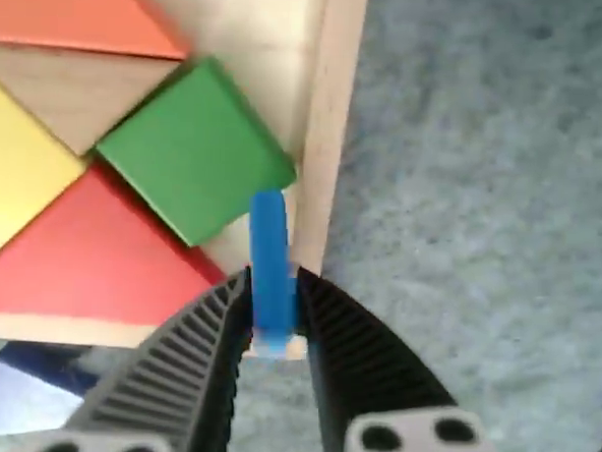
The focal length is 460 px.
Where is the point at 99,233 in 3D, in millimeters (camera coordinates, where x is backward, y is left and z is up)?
(-118, 52, -2)

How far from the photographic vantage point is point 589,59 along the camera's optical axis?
0.114 m

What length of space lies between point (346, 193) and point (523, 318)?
74 mm

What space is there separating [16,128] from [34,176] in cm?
1.2

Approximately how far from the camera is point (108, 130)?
107mm

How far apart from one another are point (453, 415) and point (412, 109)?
7.4 centimetres

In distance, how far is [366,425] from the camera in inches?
2.85

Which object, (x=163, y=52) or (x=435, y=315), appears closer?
(x=163, y=52)

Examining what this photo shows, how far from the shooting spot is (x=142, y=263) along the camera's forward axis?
12.3 centimetres

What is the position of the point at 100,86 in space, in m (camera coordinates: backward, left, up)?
(-0.102, 0.045, 0.031)

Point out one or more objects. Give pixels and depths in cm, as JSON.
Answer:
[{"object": "wooden tray", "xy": [327, 137], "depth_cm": 11.1}, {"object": "green square", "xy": [195, 153], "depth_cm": 10.8}]

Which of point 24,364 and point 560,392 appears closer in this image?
point 24,364

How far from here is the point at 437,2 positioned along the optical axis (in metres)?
0.107

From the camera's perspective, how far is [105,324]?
133mm

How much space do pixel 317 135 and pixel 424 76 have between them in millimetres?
31

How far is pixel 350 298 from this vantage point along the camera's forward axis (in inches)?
4.26

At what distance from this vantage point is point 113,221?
0.381ft

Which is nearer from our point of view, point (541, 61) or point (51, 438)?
point (51, 438)
